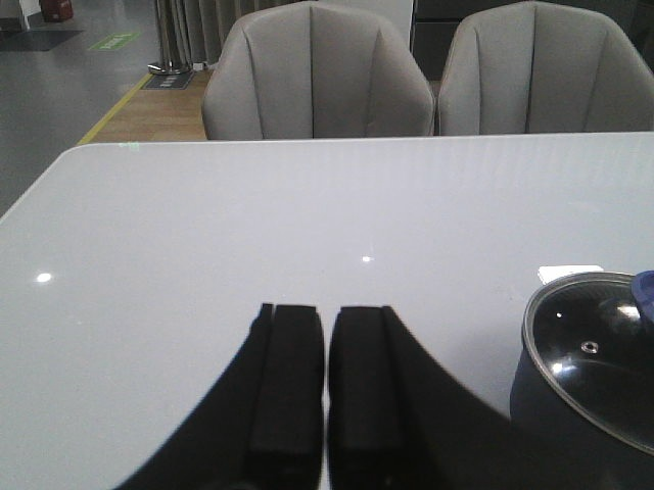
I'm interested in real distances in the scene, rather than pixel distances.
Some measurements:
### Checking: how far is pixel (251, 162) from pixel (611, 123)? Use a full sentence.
The distance separating pixel (251, 162) and pixel (611, 123) is roughly 0.811 metres.

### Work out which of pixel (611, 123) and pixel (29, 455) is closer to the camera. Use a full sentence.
The nearer to the camera, of pixel (611, 123) and pixel (29, 455), is pixel (29, 455).

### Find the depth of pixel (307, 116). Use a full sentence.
The estimated depth of pixel (307, 116) from the camera is 1.146 metres.

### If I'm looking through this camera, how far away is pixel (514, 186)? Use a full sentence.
From the lens, pixel (514, 186) is about 0.728 metres away.

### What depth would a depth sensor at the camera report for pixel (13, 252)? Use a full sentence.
Pixel (13, 252) sits 0.590 metres from the camera.

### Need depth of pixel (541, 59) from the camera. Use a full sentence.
In this image, the depth of pixel (541, 59) is roughly 1.136 metres.

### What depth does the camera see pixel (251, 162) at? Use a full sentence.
The camera's distance to pixel (251, 162) comes out to 0.792 metres.

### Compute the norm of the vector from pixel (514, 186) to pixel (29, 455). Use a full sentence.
The distance from pixel (514, 186) to pixel (29, 455) is 0.647 metres.

